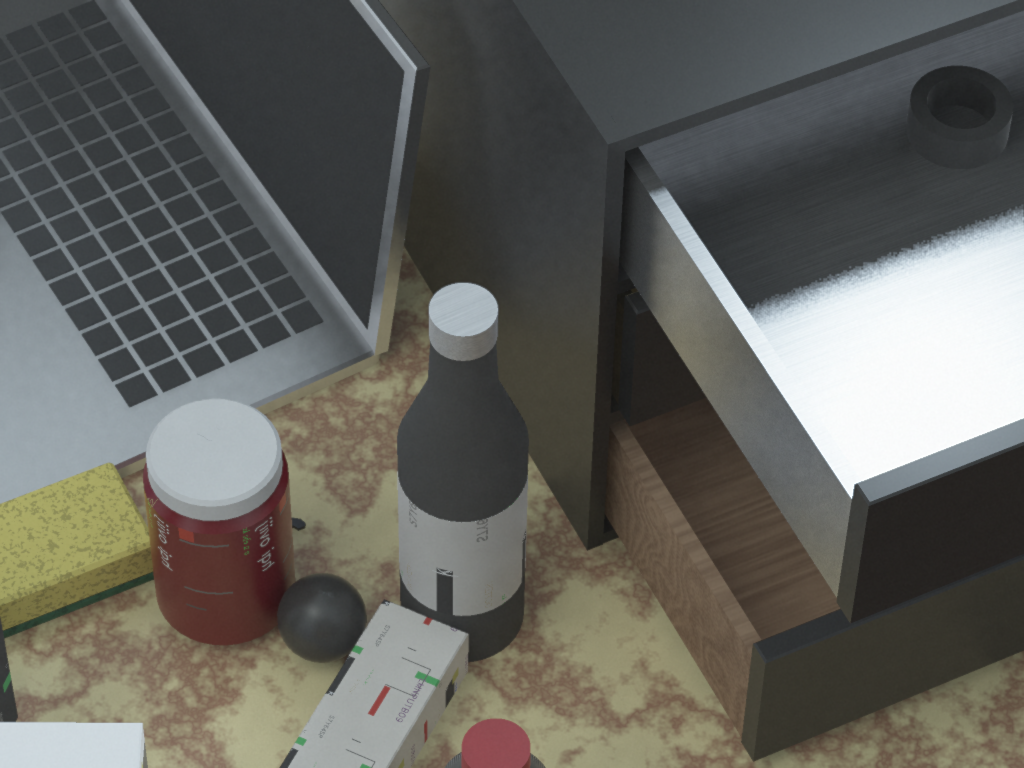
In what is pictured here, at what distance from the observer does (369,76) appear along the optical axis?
67.10 inches

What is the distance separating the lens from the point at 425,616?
1.679 m

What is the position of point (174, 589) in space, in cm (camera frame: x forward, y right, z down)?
(167.6, -15.9, 9.7)

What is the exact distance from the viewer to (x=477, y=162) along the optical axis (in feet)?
5.552

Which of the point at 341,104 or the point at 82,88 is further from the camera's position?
the point at 82,88

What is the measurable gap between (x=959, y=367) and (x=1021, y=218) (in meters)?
0.093

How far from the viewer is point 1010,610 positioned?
1661mm

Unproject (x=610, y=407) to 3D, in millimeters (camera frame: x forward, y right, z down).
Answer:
(1660, 46, 11)

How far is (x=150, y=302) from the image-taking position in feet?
5.979

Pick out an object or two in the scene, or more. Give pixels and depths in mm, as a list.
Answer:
- laptop (192, 213): 1859 mm
- jar (219, 521): 1627 mm

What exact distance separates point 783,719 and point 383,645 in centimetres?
19.1

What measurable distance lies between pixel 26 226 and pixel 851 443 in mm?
524

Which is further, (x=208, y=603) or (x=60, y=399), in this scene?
(x=60, y=399)

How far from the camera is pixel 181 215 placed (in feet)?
6.095

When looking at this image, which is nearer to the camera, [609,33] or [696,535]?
[609,33]

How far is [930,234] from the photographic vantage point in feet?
5.264

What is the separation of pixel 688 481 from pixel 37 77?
436 millimetres

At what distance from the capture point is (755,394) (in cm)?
149.1
